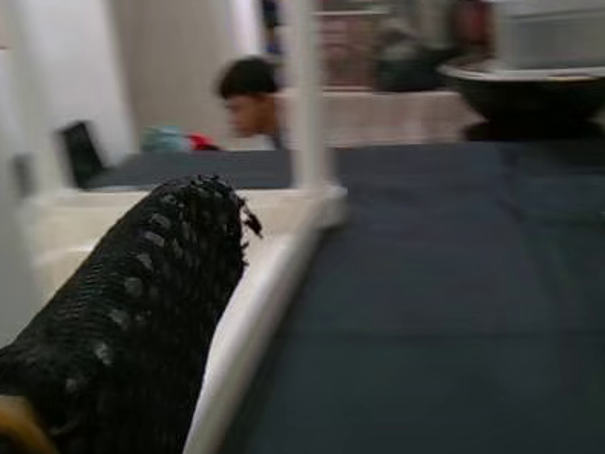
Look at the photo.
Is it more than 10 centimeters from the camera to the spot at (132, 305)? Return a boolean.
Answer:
false
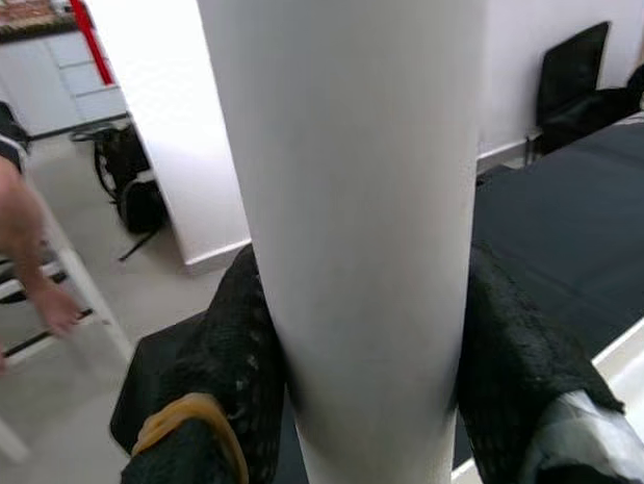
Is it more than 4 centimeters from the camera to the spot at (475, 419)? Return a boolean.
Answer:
true
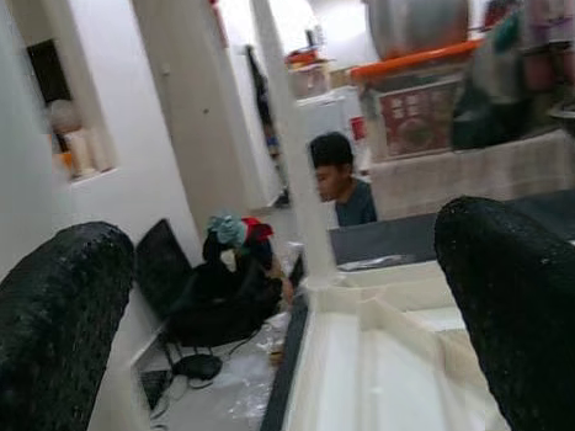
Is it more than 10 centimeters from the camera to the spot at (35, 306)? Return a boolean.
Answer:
false
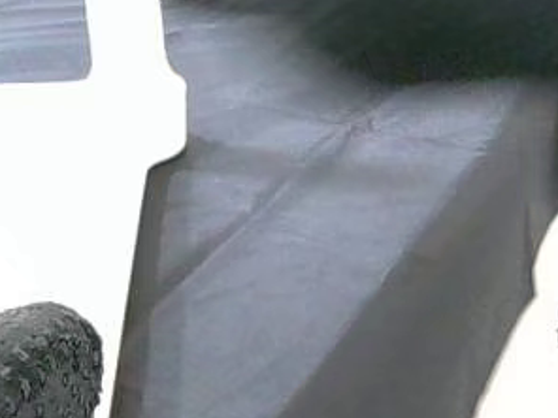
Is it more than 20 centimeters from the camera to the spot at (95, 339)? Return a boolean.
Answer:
false
